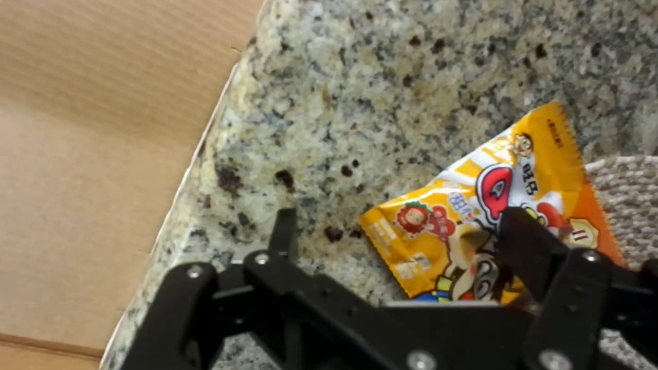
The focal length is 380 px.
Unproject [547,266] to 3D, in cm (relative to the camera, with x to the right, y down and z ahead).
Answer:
(7.3, 2.8, 12.8)

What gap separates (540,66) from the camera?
0.197 metres

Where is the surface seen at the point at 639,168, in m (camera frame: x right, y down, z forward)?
(0.187, -0.011, 0.230)

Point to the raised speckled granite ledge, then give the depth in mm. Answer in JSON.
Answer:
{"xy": [329, 118], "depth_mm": 166}

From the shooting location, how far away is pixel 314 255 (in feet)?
0.577

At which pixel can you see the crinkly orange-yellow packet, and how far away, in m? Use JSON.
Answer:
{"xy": [458, 210], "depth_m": 0.175}

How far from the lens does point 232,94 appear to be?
0.516ft

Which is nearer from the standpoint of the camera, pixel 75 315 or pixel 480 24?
pixel 480 24

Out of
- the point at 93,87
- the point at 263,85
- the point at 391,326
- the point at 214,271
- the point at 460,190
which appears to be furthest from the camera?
the point at 93,87

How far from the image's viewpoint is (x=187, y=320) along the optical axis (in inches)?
3.45

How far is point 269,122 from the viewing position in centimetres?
15.8

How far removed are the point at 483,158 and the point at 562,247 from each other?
0.064 m

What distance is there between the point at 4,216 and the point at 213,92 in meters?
0.146

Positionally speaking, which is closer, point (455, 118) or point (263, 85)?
point (263, 85)

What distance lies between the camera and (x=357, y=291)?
187mm

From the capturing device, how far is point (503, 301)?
0.197m

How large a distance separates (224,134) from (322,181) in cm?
4.7

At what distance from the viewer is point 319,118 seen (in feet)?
0.539

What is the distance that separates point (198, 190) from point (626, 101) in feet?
0.798
